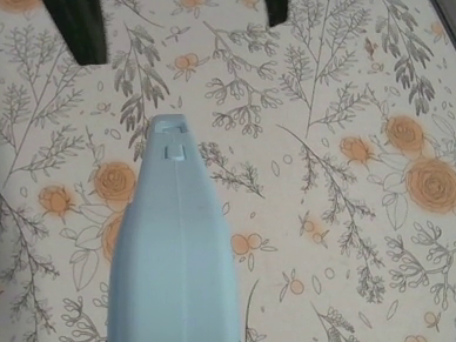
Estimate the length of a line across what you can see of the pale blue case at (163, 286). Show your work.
Physical size ≈ 1.7 cm
Edges: (109, 286), (236, 288)
Size in pixels = √((236 - 109)² + (288 - 286)²) = 127 px
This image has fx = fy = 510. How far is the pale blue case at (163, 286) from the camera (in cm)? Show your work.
Depth = focal length · physical size / size in pixels = 510 · 1.7 / 127 = 6.8 cm
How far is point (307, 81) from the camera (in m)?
0.368
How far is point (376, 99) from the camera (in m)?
0.365
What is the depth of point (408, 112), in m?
0.361
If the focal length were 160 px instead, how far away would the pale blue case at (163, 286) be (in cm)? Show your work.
Depth = focal length · physical size / size in pixels = 160 · 1.7 / 127 = 2.1 cm
